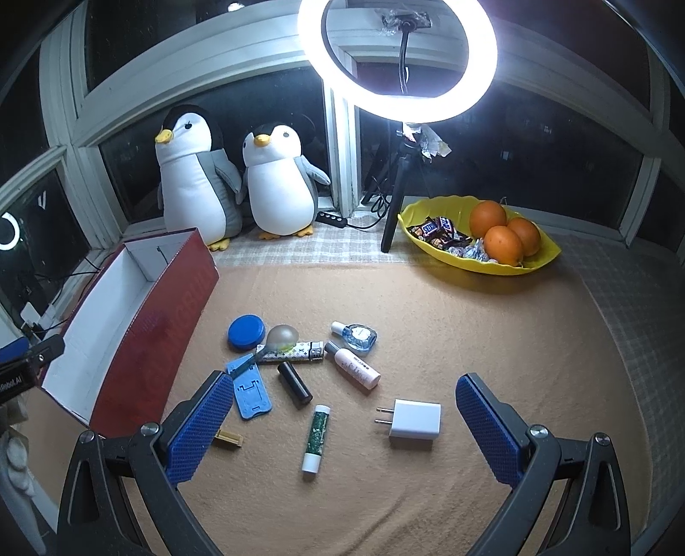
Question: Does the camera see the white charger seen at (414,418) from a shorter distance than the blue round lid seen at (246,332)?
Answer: yes

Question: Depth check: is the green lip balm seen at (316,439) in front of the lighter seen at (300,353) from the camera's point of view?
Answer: yes

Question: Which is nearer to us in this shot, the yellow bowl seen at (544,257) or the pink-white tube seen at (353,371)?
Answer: pink-white tube

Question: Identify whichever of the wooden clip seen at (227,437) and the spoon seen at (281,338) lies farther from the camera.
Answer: spoon

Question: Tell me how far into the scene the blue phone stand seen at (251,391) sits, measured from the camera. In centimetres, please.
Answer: 27

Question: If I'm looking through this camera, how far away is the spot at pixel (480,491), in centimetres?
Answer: 18

